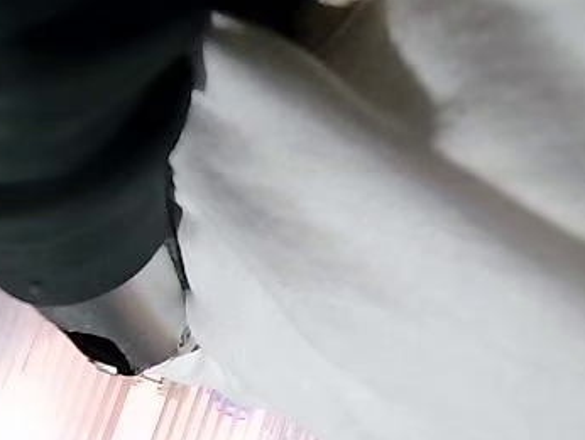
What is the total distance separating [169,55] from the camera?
67 millimetres

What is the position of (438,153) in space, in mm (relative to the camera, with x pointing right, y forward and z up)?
(19, 73, 8)

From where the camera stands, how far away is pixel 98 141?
0.066 m

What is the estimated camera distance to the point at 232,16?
0.073 meters

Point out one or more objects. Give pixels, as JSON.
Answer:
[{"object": "duvet", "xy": [494, 203]}]

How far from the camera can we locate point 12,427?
1419mm

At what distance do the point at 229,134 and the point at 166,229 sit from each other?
0.020m

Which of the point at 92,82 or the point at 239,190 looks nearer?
the point at 92,82

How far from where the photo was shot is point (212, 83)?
7.4 cm

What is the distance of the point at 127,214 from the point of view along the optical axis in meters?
0.074

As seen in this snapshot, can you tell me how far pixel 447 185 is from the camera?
0.071m

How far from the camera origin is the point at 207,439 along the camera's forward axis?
53.59 inches

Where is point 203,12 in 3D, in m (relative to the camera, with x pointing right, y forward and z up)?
(-0.011, 0.068, 0.025)

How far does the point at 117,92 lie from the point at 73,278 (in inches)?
1.26

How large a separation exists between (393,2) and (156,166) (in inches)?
1.47

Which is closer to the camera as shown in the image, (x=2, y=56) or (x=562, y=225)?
(x=2, y=56)
